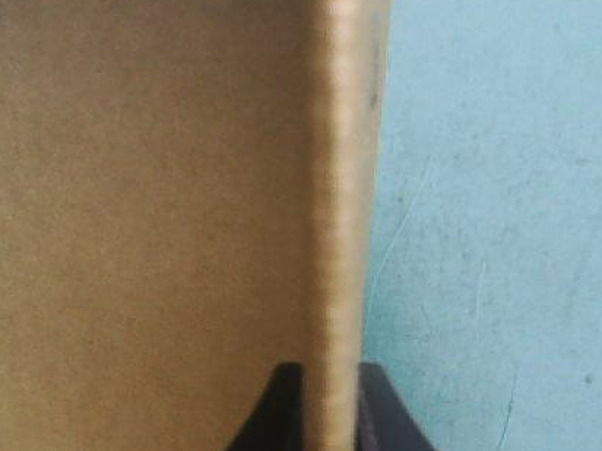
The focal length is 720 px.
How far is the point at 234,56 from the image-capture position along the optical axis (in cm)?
16.1

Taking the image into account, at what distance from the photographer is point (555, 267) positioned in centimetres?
33.1

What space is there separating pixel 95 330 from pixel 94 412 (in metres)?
0.02

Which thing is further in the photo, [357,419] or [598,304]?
[598,304]

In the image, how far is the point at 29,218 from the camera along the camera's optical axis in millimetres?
179

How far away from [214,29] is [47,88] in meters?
0.04

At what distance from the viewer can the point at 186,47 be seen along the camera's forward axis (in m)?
0.16

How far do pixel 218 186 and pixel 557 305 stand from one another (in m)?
0.21

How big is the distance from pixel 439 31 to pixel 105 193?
0.23 m

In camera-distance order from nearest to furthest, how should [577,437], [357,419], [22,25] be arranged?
[357,419]
[22,25]
[577,437]

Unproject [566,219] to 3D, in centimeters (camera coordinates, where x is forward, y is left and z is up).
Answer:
(33.5, -12.4, 0.3)

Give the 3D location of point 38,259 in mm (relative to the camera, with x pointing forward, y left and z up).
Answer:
(182, 65, -8)

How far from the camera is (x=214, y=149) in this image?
167 millimetres

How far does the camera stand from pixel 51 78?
0.17 m

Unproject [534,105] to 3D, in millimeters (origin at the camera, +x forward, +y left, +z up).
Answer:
(347, -112, 58)

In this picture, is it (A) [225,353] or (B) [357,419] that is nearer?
(B) [357,419]

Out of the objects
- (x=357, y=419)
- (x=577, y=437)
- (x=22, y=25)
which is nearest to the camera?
(x=357, y=419)

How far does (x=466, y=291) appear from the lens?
0.33 metres

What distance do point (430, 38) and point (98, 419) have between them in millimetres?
247

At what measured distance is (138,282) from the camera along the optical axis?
0.589ft

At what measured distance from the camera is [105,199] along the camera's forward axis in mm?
175

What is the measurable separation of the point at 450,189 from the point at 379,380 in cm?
23.8
